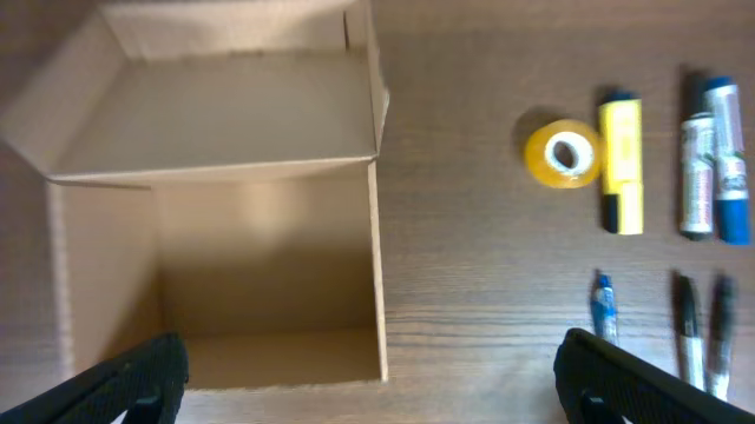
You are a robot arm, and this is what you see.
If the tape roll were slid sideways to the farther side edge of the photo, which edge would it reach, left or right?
left

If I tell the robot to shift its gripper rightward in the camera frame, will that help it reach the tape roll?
yes

